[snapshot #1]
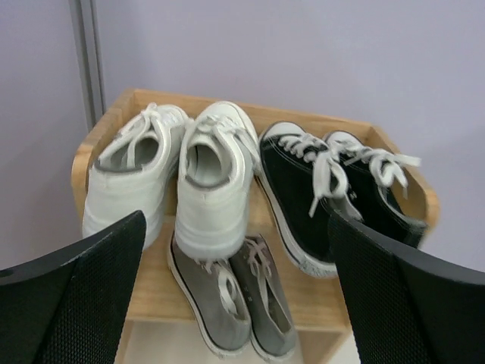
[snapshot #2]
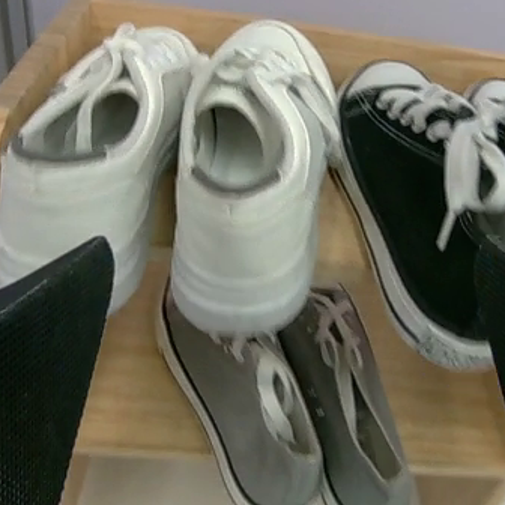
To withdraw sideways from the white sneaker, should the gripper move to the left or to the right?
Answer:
right
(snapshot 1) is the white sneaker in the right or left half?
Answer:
left
